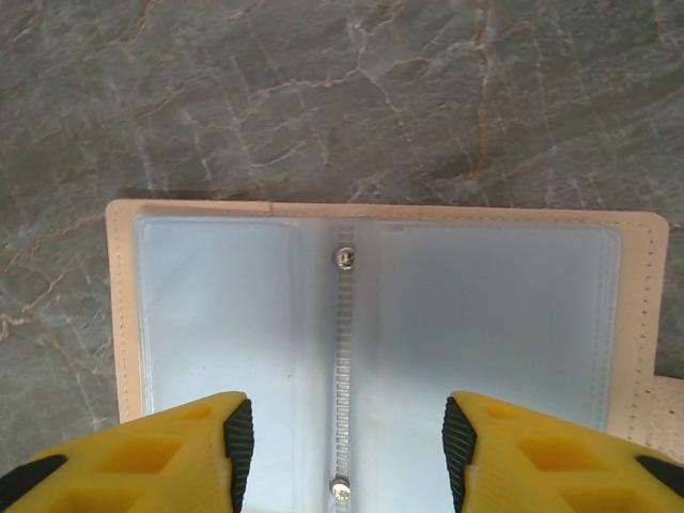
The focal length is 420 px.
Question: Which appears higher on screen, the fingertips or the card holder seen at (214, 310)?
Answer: The card holder seen at (214, 310) is higher in the image.

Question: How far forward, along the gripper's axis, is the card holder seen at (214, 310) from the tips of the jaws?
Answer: Approximately 3.8 cm.

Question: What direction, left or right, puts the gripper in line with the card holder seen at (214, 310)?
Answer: Confirmed: left.

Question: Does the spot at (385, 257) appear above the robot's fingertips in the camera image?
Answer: Yes.

